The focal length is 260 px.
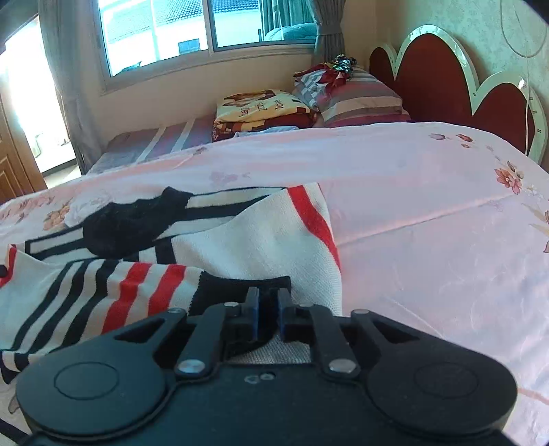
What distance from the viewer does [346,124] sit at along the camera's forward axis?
1.067m

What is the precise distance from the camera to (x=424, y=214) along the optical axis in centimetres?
24.5

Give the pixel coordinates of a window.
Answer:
(158, 31)

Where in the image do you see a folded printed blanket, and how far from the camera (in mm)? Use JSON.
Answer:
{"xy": [260, 109], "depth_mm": 1124}

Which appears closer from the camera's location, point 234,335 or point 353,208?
point 234,335

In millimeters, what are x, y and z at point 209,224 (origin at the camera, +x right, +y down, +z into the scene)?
(-62, -8, 255)

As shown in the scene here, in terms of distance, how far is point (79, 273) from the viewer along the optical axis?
197mm

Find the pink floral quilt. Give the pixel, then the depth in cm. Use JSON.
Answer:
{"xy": [428, 240], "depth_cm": 21.7}

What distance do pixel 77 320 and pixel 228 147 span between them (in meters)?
0.333

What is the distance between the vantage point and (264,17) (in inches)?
65.56

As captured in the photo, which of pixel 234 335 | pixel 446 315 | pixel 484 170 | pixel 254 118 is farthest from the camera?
pixel 254 118

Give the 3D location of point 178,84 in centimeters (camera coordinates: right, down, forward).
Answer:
(-62.6, -101.5, 144.8)

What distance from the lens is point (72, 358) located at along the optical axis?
48 millimetres

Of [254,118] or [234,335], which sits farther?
[254,118]

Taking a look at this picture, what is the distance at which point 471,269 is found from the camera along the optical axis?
0.184m

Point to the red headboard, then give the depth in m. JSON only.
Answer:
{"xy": [432, 75], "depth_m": 0.920}

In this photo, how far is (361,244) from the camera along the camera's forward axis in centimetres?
22.5

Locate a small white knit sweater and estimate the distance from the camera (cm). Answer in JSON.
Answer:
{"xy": [260, 240], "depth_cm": 21.6}

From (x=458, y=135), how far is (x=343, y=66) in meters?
1.010

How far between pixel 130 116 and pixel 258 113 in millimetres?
1070

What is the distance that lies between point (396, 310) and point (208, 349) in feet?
0.516

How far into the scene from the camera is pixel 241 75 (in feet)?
4.859
